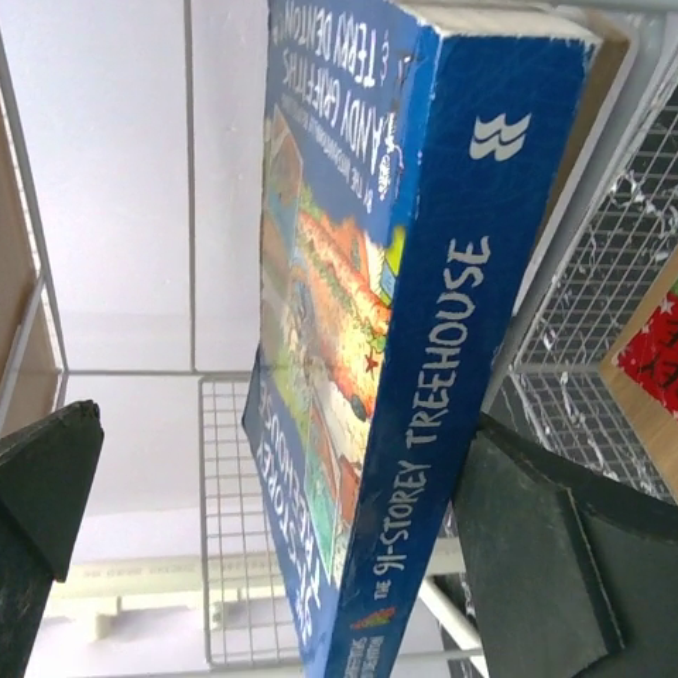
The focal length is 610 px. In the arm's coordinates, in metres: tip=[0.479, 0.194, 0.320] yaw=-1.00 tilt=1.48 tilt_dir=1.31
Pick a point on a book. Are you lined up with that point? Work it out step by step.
Book: at (424, 91)
Where the gripper would land if it went straight down: (266, 417)
Offset right in the picture ≈ 0.073 m
Offset up in the picture ≈ 0.053 m
Picture right, in the arm's axes = (cos(yaw), sin(yaw)) = (cos(-1.00), sin(-1.00)) = (0.540, -0.841)
Picture up, in the arm's axes = (-sin(yaw), cos(yaw)) = (0.841, 0.540)
Move = offset right × picture right + offset up × picture up = 0.073 × (0.540, -0.841) + 0.053 × (0.841, 0.540) = (0.084, -0.033) m
New position = tip + move = (0.479, 0.194) + (0.084, -0.033) = (0.563, 0.161) m
Length of the move = √(0.084² + (-0.033)²) = 0.090 m
Lined up (within 0.02 m)? 0.090 ≥ 0.02, so no
